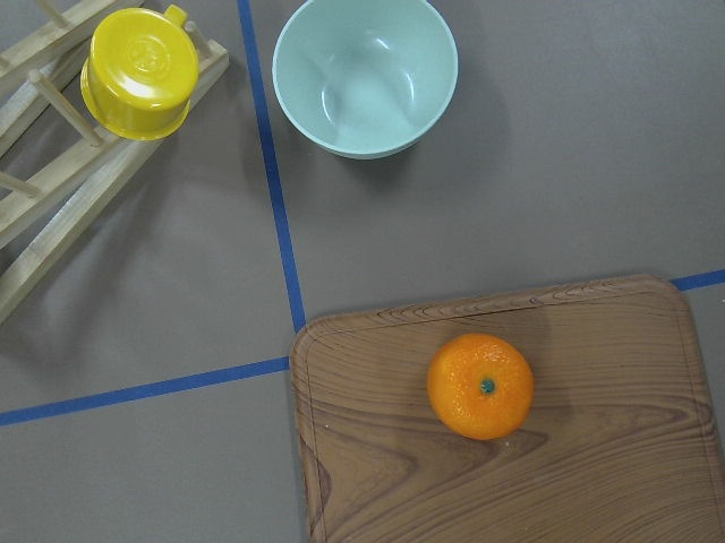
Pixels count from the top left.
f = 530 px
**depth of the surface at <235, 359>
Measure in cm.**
Close to 40.7 centimeters.

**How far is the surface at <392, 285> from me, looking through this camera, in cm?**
Looks like 41.0 centimeters.

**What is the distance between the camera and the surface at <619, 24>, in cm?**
Maybe 43.5 centimeters.

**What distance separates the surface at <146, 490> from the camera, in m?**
0.393 meters from the camera.

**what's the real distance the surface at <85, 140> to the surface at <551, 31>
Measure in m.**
My estimate is 0.378 meters.

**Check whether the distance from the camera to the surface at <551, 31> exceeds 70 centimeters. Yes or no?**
no

